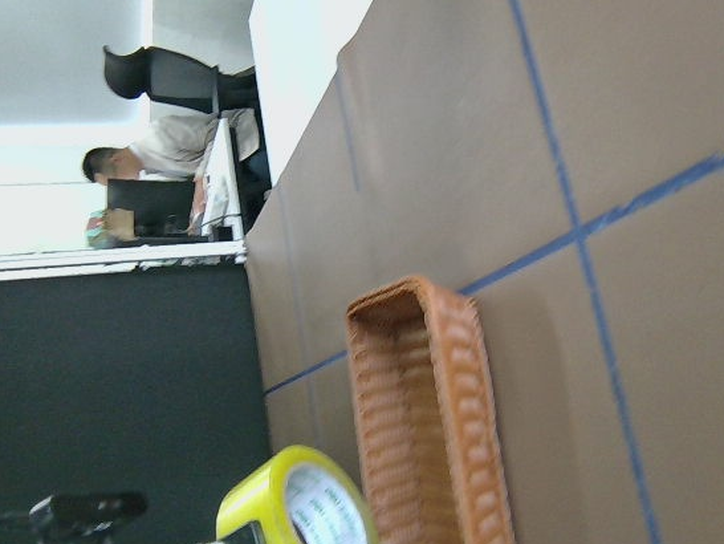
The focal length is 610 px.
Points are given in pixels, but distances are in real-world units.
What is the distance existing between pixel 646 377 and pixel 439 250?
29.4cm

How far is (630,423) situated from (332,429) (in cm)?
70.8

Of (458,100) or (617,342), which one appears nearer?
(617,342)

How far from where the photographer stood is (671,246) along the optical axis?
1.316 feet

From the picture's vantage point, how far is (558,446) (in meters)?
0.521

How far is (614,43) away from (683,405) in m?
0.251

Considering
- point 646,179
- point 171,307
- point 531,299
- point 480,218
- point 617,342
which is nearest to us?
point 646,179

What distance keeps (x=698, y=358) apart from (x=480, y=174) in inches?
10.75

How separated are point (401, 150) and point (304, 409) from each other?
67.3 centimetres

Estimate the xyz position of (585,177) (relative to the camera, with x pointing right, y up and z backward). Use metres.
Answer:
(0.170, 0.072, -0.468)

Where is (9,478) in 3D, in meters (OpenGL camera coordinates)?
(-0.775, -0.454, -1.341)

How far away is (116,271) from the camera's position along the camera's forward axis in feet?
5.048

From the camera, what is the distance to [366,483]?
76.0 cm

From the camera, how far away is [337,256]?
987mm

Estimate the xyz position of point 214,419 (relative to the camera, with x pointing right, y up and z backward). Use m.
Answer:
(-0.366, -0.366, -1.515)

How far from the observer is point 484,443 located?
59.0cm

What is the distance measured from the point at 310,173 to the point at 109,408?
0.798 m

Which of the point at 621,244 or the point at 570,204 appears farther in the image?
the point at 570,204

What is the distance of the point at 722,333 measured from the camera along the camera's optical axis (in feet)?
1.224

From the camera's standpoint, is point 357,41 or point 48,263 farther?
point 48,263

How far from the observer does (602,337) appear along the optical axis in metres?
0.464

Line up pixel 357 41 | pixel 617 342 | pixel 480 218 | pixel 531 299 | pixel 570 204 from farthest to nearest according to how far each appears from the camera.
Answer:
pixel 357 41, pixel 480 218, pixel 531 299, pixel 570 204, pixel 617 342

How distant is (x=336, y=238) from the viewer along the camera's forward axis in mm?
987
